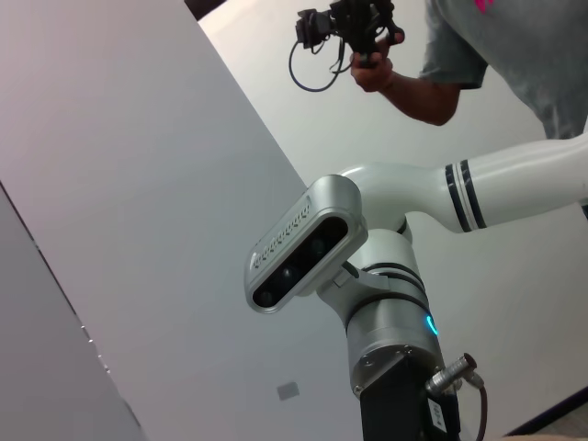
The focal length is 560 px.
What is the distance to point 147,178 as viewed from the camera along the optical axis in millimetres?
868

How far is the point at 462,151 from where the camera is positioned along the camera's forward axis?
2.198 m

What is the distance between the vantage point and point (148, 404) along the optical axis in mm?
781

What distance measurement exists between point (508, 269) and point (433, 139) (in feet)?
1.920

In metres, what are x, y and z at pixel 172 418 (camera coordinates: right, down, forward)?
(-0.160, 0.271, 0.782)

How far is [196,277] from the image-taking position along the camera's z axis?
83.8 centimetres

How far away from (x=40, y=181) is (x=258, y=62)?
6.187 ft

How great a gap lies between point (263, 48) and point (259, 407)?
208.5 cm

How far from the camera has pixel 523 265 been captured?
219.5 centimetres

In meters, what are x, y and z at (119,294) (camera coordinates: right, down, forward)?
(-0.243, 0.103, 0.815)

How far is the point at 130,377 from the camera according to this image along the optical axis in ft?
2.583

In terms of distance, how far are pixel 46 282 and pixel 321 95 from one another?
1.786 m

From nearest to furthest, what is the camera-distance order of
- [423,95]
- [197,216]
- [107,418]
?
1. [107,418]
2. [197,216]
3. [423,95]

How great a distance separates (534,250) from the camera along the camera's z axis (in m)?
2.212

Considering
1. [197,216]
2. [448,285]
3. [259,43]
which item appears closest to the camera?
[197,216]

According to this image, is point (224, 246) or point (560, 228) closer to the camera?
point (224, 246)

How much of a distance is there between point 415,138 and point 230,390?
1635 mm

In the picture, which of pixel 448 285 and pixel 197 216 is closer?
pixel 197 216

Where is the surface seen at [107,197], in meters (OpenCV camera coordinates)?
(-0.272, -0.040, 0.851)

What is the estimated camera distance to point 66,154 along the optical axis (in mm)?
859

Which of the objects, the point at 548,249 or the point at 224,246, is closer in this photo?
the point at 224,246

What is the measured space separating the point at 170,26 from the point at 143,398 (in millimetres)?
599

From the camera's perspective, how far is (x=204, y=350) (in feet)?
2.666
